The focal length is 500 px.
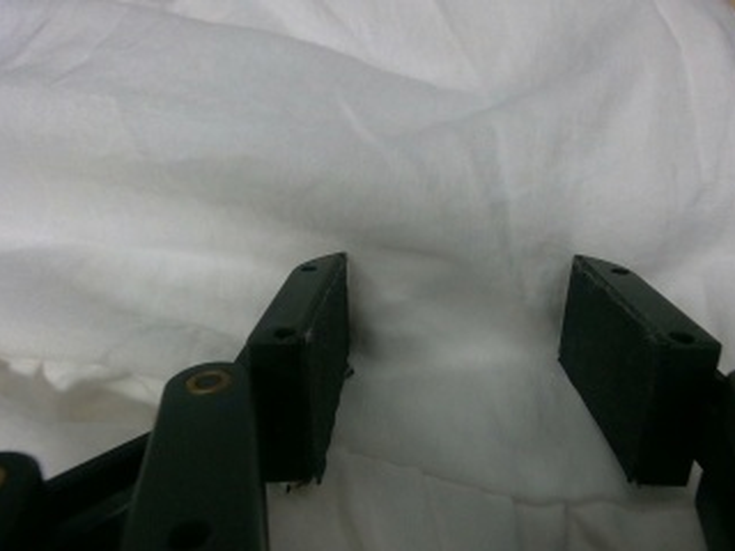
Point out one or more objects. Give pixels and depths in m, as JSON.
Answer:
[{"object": "white skirt", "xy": [267, 173], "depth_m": 0.131}]

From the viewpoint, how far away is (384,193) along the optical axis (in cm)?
12.2

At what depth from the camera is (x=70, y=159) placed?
146 mm

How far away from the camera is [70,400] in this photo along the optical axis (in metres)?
0.11

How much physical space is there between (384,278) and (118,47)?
0.428 feet

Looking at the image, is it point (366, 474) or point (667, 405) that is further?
point (366, 474)

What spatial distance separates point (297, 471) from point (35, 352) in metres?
0.07

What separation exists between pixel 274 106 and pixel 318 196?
0.04m

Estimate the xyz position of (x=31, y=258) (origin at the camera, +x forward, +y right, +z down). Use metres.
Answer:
(0.129, -0.082, -0.004)

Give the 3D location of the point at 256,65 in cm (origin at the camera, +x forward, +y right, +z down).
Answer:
(16.0, -3.5, -6.6)

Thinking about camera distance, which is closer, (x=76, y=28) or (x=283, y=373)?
(x=283, y=373)

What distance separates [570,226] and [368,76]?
80mm

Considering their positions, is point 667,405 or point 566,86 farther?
point 566,86

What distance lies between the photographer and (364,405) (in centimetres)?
10.1

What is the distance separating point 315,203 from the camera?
0.13 meters

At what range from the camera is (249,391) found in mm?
68

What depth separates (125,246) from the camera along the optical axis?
0.427 feet

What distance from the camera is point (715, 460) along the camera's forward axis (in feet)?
0.21
